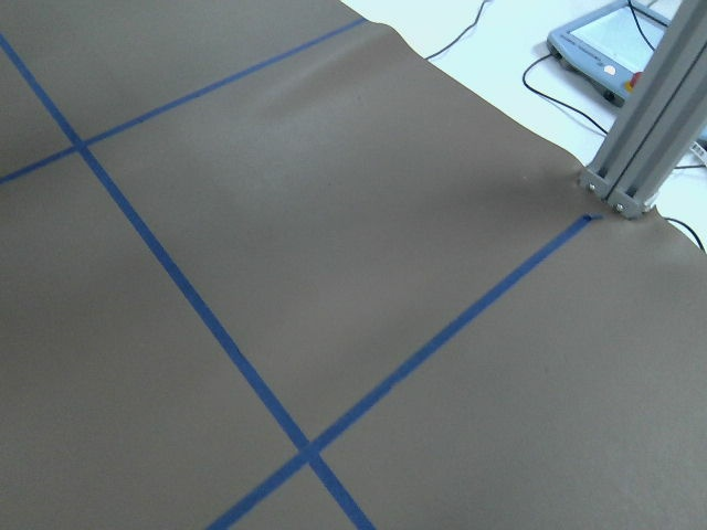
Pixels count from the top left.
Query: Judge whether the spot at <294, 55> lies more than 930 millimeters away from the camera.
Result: no
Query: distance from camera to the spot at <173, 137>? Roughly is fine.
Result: It's roughly 549 millimeters from the lens.
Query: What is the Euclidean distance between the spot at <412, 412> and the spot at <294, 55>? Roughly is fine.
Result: It comes to 464 millimeters.
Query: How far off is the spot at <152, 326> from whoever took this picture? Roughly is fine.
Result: Roughly 422 millimeters.
